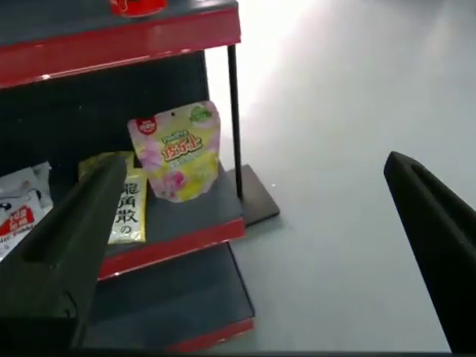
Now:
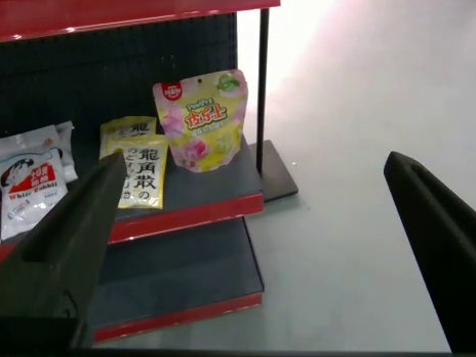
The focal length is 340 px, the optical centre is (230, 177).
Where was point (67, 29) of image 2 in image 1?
[42, 76]
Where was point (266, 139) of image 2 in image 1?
[244, 163]
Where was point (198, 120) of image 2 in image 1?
[174, 151]
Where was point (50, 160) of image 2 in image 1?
[29, 202]
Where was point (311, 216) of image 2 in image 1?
[294, 236]
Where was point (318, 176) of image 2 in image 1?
[298, 196]
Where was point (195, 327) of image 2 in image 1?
out of view
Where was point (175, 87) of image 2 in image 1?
[150, 122]
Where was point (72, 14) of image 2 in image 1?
[45, 63]
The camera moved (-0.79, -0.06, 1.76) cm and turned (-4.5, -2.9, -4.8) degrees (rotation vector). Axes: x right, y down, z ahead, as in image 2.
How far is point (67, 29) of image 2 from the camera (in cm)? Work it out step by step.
Same point in image 1: (42, 76)
Lens distortion: small
With the camera's turn undone = (42, 76) rotated by (4.5, 2.9, 4.8) degrees = (69, 34)
Disparity in y = 34 - 29 = 5 px, too small to triangulate
Depth by eye ~ 34.4 cm
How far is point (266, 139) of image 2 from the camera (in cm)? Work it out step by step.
Same point in image 1: (244, 163)
Lens distortion: small
With the camera's turn undone = (244, 163) rotated by (4.5, 2.9, 4.8) degrees = (264, 138)
Disparity in x = 264 - 266 = -2 px, too small to triangulate
Depth by eye ~ 153.5 cm
